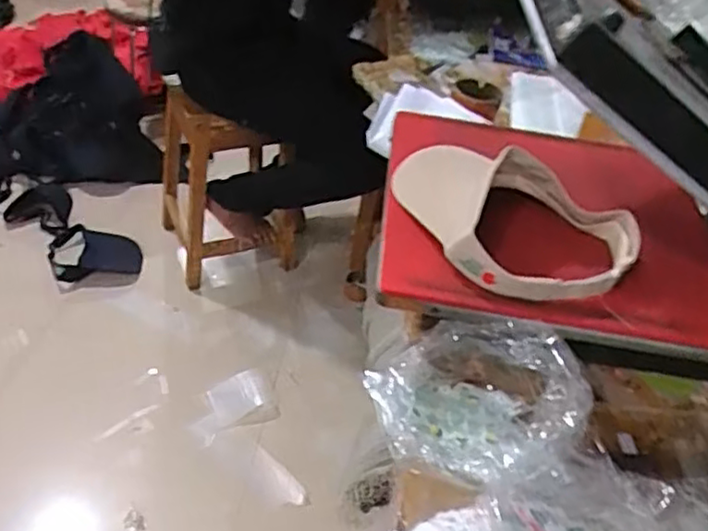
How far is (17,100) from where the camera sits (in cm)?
225.0

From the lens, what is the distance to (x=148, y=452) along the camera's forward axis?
4.848 feet

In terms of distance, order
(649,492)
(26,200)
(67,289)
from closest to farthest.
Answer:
(649,492)
(67,289)
(26,200)

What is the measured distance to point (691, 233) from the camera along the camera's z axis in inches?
30.72

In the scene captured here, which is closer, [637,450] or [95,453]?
[637,450]

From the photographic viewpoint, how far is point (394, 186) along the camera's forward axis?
799 mm

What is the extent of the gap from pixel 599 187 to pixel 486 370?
397 mm

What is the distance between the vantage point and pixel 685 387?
2.565 feet

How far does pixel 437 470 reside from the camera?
0.596 m

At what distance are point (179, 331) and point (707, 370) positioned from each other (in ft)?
4.226

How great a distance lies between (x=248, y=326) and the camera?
5.847 feet

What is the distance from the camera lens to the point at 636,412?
737mm

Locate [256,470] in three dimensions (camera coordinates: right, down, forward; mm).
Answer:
(-213, 448, 1474)

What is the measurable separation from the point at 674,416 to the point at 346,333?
1074 mm

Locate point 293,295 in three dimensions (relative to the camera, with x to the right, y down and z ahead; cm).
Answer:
(-17.2, 8.7, 192.1)

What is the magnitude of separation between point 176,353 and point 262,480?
0.419 m

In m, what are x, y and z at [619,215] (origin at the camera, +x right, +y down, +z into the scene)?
(0.289, -0.054, 0.754)

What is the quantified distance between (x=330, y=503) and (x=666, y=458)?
0.857 meters

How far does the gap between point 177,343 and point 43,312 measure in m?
0.384

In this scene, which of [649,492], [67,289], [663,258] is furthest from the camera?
[67,289]

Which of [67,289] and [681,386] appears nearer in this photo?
[681,386]

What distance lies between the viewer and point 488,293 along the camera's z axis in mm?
672

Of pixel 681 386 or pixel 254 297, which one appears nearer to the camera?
pixel 681 386
